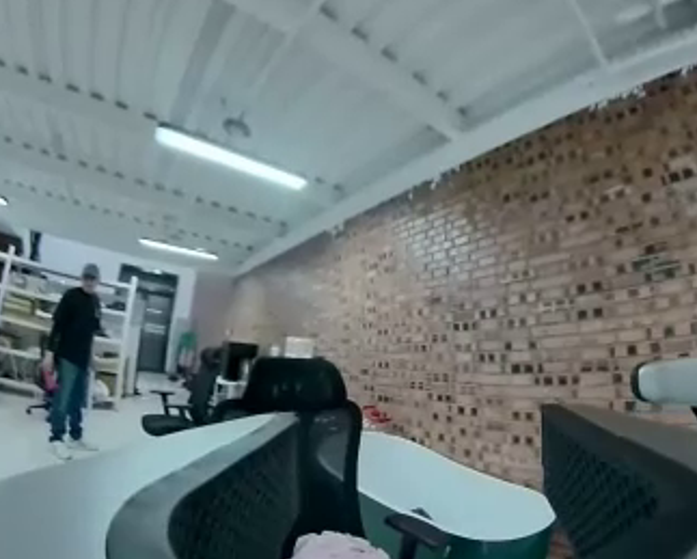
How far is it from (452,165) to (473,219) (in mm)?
514

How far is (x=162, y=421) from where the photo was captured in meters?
2.734

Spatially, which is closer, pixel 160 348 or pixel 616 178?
pixel 616 178

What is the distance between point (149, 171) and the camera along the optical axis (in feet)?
11.658

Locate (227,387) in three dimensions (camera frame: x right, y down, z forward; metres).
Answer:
(-1.584, 1.391, 4.165)

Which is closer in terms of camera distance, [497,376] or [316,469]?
[316,469]

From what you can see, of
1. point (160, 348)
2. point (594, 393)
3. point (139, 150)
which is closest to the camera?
point (594, 393)

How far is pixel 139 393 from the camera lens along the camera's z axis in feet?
18.806

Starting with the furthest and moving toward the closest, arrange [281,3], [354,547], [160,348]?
[160,348], [281,3], [354,547]

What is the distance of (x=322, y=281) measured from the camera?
11.290ft

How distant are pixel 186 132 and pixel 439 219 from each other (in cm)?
190.0

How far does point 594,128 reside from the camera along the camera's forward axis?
4.190ft

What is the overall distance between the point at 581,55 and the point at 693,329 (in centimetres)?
171.9

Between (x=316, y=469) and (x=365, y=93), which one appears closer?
(x=316, y=469)

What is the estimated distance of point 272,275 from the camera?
15.761ft

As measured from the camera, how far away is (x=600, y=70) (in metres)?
1.247

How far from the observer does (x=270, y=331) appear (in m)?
4.448

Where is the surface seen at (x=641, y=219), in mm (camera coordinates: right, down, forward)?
(1296, -254, 1052)

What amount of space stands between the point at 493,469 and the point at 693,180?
5.752ft

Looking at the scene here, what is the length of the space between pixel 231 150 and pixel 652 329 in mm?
2779

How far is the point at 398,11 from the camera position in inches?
56.65

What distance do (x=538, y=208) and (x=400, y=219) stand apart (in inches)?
47.09

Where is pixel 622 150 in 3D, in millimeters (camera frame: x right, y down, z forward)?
(1323, -633, 1143)
